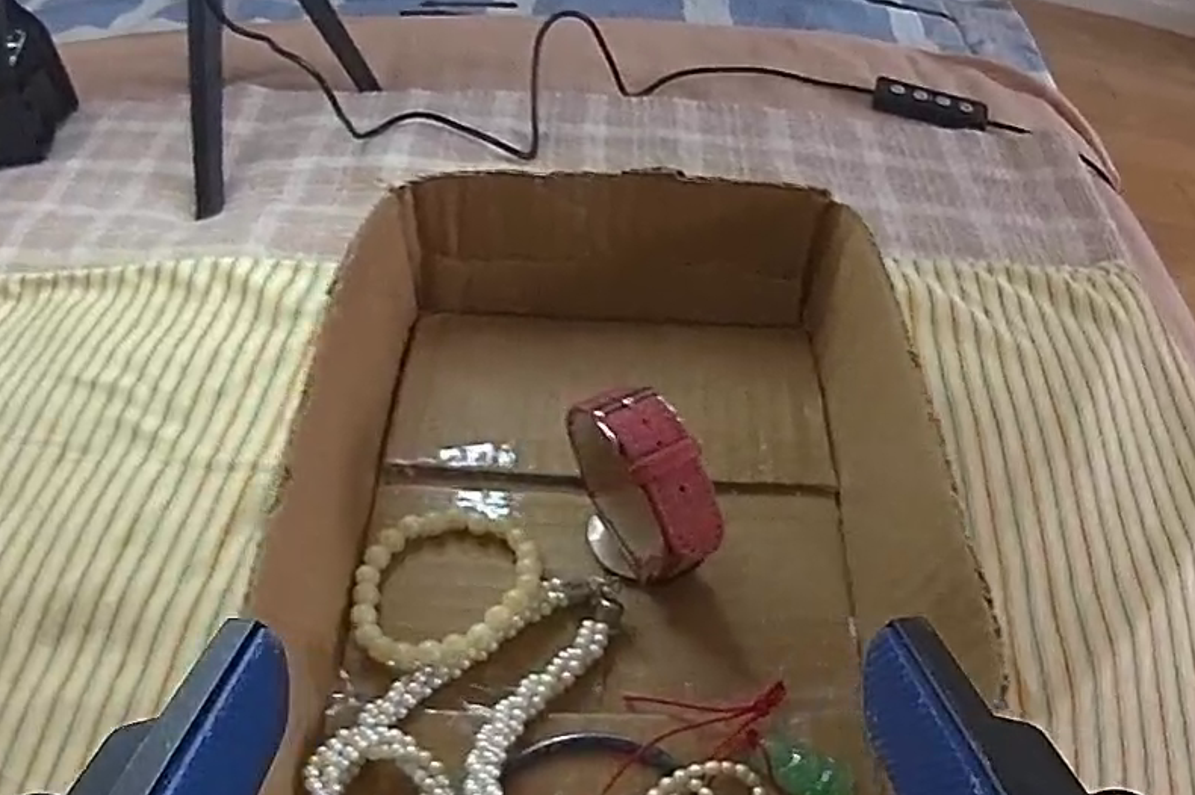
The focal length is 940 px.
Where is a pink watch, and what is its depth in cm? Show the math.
Pixel: (649, 476)
Opposite edges: (615, 391), (671, 581)
Size in the image = sqrt((671 - 615)^2 + (581 - 391)^2) = 198 px
Actual size ≈ 5.5 cm
Distance from the camera = focal length * actual size / size in the image = 940 * 5.5 / 198 = 26.1 cm
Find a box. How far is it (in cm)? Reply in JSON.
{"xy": [921, 423], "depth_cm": 25.0}
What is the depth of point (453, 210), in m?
0.331
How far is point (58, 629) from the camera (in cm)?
26.3
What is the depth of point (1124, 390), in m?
0.333
